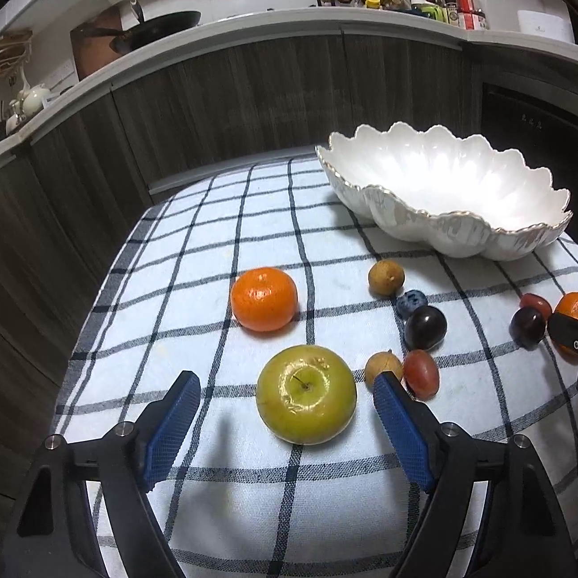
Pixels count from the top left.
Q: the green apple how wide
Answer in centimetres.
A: 4.4
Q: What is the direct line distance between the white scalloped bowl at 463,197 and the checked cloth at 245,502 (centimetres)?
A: 36.3
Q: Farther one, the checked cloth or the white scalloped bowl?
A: white scalloped bowl
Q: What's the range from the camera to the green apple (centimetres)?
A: 11.0
